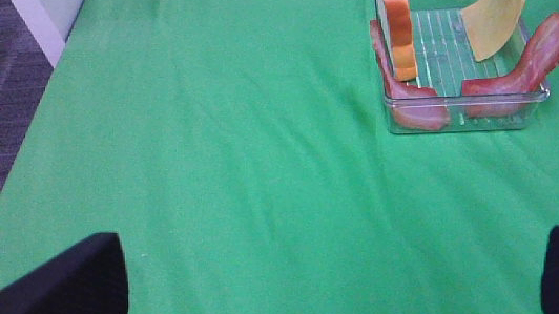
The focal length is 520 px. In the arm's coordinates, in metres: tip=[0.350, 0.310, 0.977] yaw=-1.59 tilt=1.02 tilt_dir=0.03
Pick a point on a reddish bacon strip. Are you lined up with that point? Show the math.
Reddish bacon strip: pixel (431, 116)
Where the gripper would land if lowered vertically: below the picture
Gap right in the picture ≈ 0.073 m
Gap up in the picture ≈ 0.231 m
Picture right, in the arm's axes = (cos(yaw), sin(yaw)) = (cos(-1.59), sin(-1.59)) = (-0.019, -1.000)
Picture up, in the arm's axes = (-sin(yaw), cos(yaw)) = (1.000, -0.019)
Move = gap right × picture right + gap up × picture up = 0.073 × (-0.019, -1.000) + 0.231 × (1.000, -0.019) = (0.230, -0.077) m
Goal = tip + move = (0.350, 0.310) + (0.230, -0.077) = (0.580, 0.233) m
Length of the move = √(0.230² + (-0.077)²) = 0.243 m
Lined up (within 0.02 m)? 0.243 ≥ 0.02, so no
